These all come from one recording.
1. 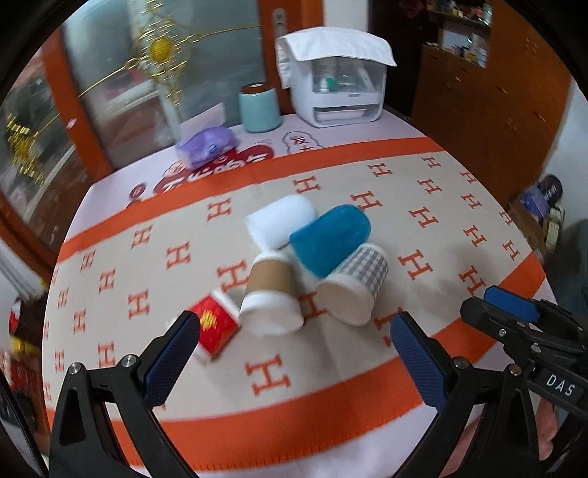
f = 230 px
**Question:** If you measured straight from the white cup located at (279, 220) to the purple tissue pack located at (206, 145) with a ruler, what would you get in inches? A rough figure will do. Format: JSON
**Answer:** {"answer_in": 13}

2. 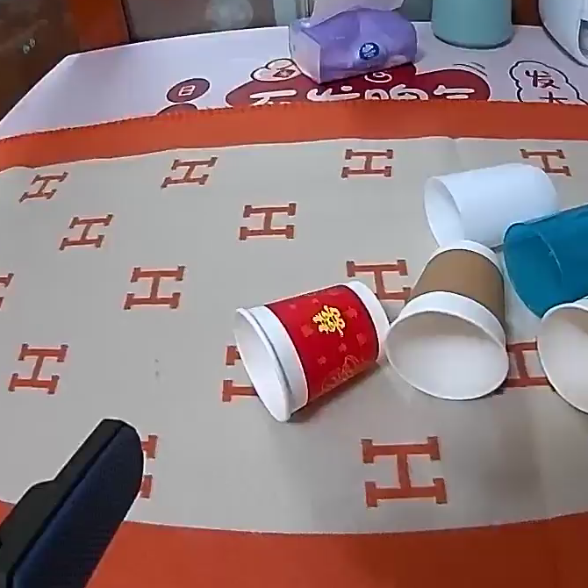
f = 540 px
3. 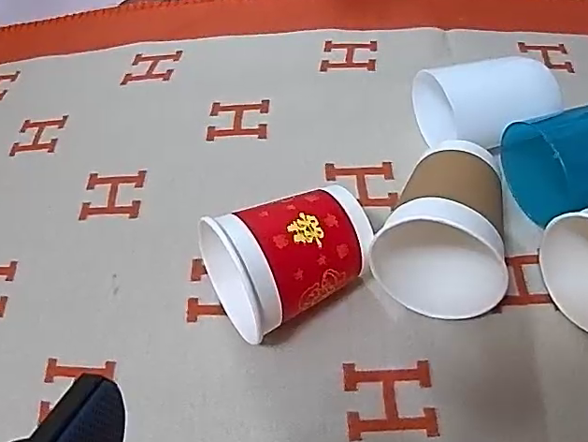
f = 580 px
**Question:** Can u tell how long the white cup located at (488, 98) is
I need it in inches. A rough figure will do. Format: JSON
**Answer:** {"answer_in": 4}

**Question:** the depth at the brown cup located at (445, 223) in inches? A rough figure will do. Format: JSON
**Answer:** {"answer_in": 11}

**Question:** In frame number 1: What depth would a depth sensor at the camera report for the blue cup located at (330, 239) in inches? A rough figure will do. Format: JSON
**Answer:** {"answer_in": 11}

